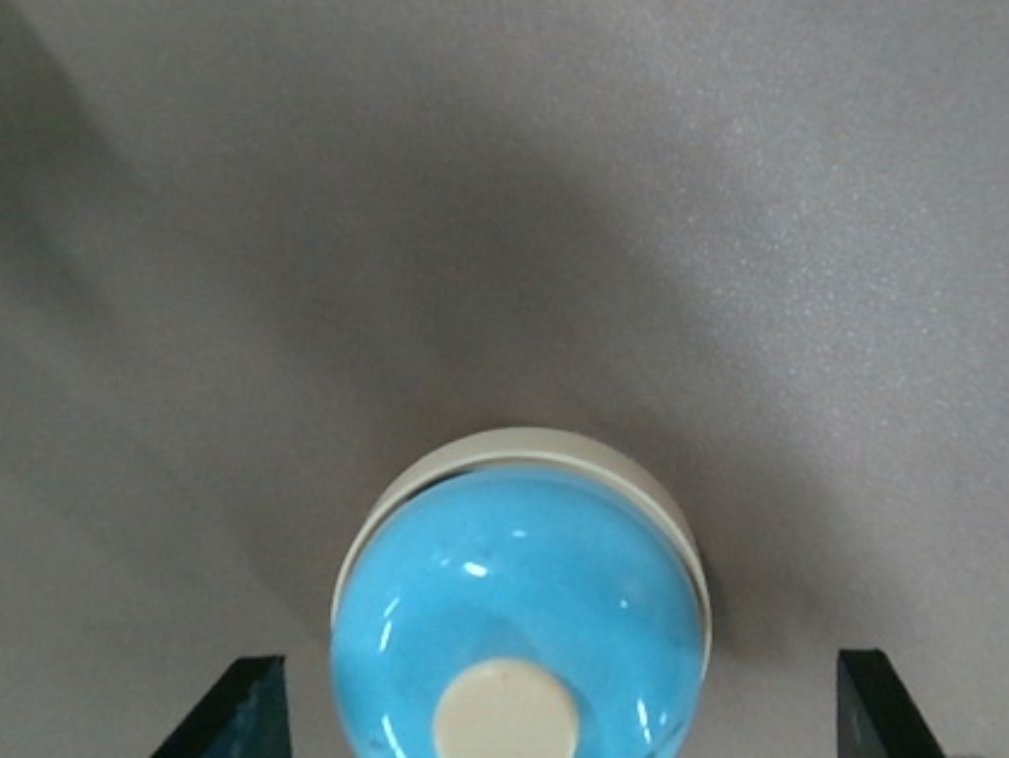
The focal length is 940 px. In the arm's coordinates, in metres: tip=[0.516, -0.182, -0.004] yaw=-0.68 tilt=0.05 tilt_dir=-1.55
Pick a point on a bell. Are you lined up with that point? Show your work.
Bell: at (520, 636)
Going straight down, the gripper lands at: (562, 669)
Offset right in the image ≈ -0.004 m
Offset up in the image ≈ 0.024 m
Image right, in the arm's axes = (cos(yaw), sin(yaw)) = (cos(-0.68), sin(-0.68)) = (0.778, -0.629)
Image up, in the arm's axes = (-sin(yaw), cos(yaw)) = (0.629, 0.778)
Move = offset right · image right + offset up · image up = -0.004 · (0.778, -0.629) + 0.024 · (0.629, 0.778) = (0.012, 0.021) m
Goal = tip + move = (0.516, -0.182) + (0.012, 0.021) = (0.528, -0.161) m
Distance to move = √(0.012² + 0.021²) = 0.024 m
Lined up (within 0.02 m)? 0.024 ≥ 0.02, so no
